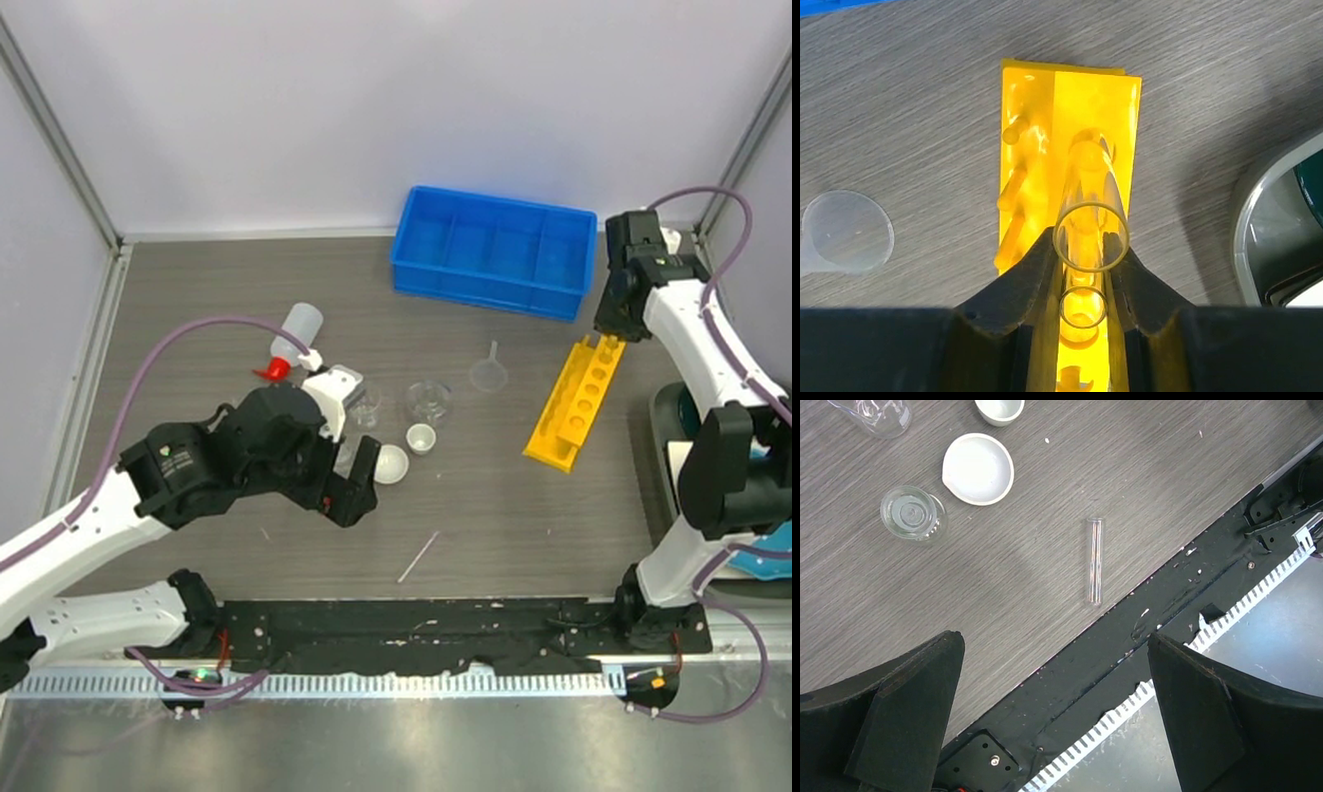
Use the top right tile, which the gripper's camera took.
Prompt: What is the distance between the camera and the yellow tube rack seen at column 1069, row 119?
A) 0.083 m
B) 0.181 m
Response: B

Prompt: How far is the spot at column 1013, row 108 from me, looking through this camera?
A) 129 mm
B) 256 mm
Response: B

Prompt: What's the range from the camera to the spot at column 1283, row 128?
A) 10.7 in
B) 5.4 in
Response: A

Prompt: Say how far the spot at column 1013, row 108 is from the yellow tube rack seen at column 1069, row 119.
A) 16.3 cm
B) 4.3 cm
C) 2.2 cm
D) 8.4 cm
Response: D

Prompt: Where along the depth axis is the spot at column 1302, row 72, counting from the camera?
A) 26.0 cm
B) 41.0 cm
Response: A

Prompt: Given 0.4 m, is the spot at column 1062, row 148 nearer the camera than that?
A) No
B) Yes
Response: B

